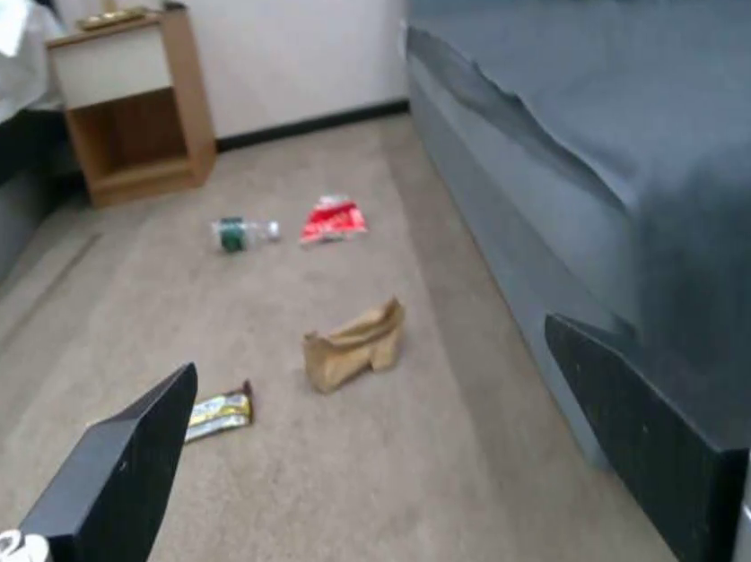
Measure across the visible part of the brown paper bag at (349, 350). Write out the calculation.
True size ≈ 16.5 cm
Edges: (306, 368), (401, 329)
Size in the image = √((401 - 306)² + (368 - 329)²) = 103 px
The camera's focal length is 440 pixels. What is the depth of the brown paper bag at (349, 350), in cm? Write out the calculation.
Depth = focal length × true size / size in the image = 440 × 16.5 / 103 = 70.5 cm
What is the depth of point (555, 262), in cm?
51.3
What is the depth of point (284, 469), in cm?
60.5
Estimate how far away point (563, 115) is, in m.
0.49
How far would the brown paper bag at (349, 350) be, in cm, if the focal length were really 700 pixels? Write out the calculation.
Depth = focal length × true size / size in the image = 700 × 16.5 / 103 = 112.1 cm
